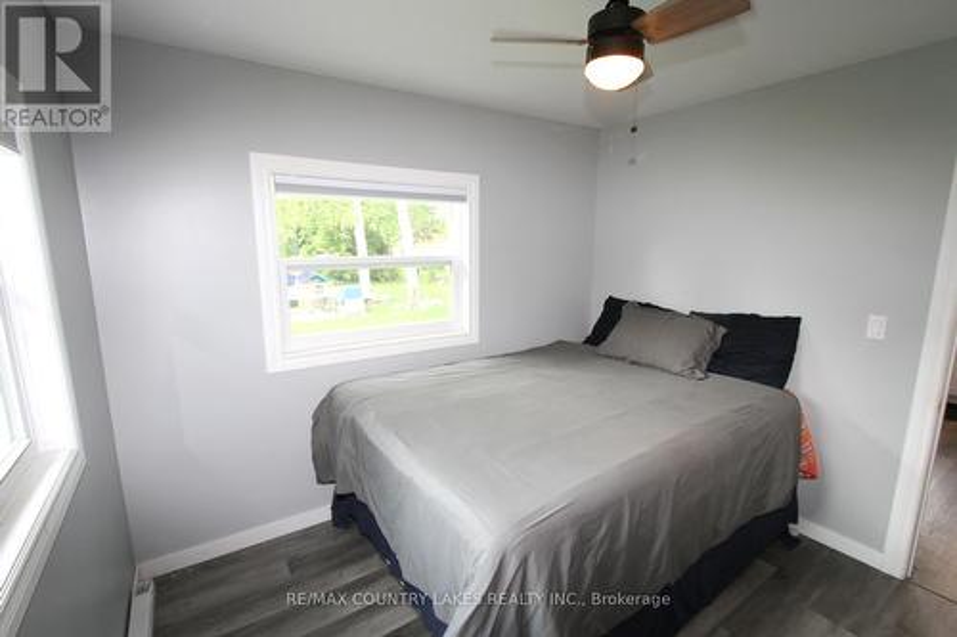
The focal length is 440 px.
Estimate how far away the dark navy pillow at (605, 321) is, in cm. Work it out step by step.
Opposite edges: (618, 297), (593, 346)
Physical size ~ 38.2 cm
Size in pixels = sqrt((618 - 593)**2 + (346 - 297)**2) = 55 px
Depth = focal length * physical size / size in pixels = 440 * 38.2 / 55 = 305.6 cm
